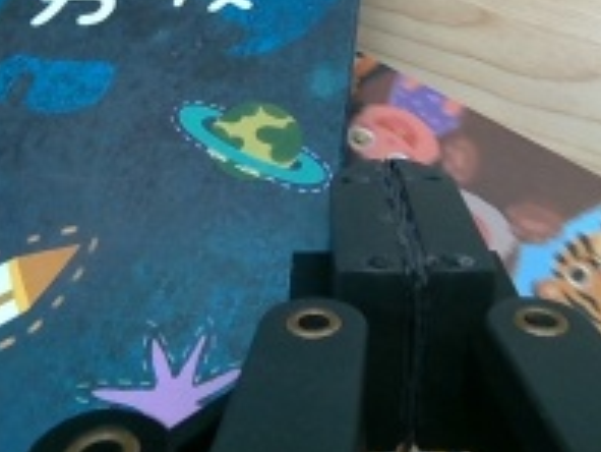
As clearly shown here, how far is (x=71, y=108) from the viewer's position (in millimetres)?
113

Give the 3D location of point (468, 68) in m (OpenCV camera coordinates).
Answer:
(0.038, -0.035, 0.145)

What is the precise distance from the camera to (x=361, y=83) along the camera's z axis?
0.398ft

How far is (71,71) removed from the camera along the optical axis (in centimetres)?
11.7

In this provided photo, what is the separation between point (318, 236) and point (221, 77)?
4.2cm

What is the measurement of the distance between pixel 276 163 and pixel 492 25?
0.082 m

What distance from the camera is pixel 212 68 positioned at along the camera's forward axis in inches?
4.49

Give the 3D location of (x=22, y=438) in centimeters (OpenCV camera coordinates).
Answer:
(-3.3, 2.6, 8.3)

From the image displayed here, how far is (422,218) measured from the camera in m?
0.083

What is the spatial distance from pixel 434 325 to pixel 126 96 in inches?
2.67

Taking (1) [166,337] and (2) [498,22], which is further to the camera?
(2) [498,22]

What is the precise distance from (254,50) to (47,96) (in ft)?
0.120

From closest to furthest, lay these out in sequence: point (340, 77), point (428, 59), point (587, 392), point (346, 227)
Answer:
point (587, 392)
point (346, 227)
point (340, 77)
point (428, 59)

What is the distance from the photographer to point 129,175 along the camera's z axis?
106 mm

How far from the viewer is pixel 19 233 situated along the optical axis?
0.103 metres

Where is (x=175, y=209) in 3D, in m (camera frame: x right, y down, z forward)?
(-0.019, -0.003, 0.103)

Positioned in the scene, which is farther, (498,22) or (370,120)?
(498,22)

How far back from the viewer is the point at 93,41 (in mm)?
120

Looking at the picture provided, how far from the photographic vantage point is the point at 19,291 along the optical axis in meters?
0.099

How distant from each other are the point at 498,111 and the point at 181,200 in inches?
2.89

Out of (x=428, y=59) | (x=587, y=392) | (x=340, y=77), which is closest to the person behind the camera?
(x=587, y=392)

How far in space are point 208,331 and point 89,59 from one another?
0.194 ft

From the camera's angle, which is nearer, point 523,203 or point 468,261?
point 468,261
